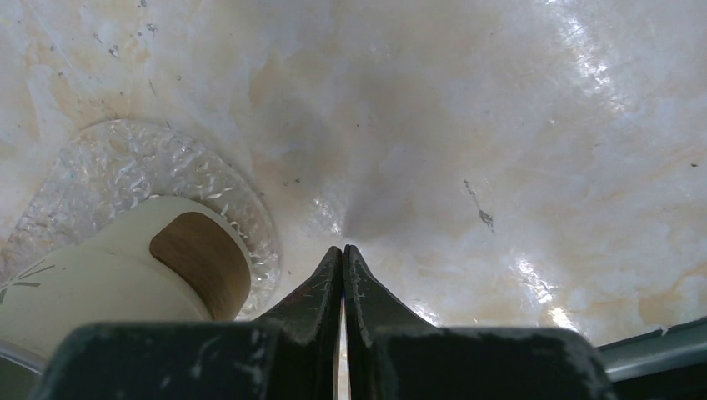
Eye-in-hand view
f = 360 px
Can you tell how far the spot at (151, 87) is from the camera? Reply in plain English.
The range from the camera to the spot at (151, 87) is 13.9 cm.
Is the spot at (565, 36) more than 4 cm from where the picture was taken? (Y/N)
Y
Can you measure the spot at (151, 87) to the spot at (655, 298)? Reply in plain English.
The straight-line distance between the spot at (151, 87) and the spot at (655, 298) is 21.5 cm.
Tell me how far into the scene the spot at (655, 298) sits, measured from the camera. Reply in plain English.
The estimated depth of the spot at (655, 298) from the camera is 14.1 cm.
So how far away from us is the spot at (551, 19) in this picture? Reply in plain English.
The spot at (551, 19) has a depth from the camera of 10.3 cm.
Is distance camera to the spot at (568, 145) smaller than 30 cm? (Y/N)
Y
